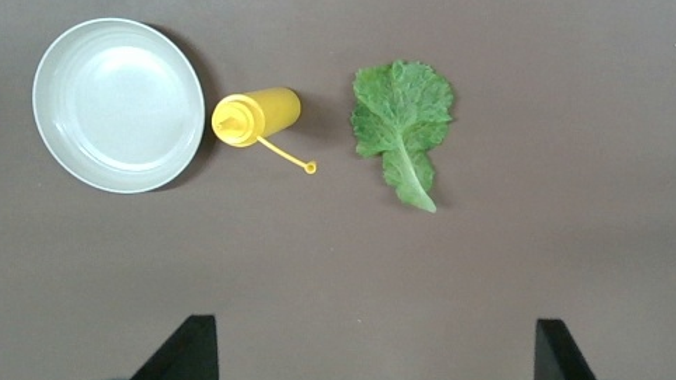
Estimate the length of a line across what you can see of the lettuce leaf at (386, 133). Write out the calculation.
True size ~ 10.2 cm
Edge pixels: (354, 131), (443, 138)
Size in pixels = sqrt((443 - 354)**2 + (138 - 131)**2) = 89 px
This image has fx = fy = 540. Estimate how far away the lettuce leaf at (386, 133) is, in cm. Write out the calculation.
Depth = focal length * true size / size in pixels = 540 * 10.2 / 89 = 61.9 cm
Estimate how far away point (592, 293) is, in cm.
64.7
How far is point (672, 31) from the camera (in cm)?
59.3
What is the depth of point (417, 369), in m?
0.673
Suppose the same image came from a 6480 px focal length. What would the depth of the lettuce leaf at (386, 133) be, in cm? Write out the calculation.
Depth = focal length * true size / size in pixels = 6480 * 10.2 / 89 = 742.7 cm
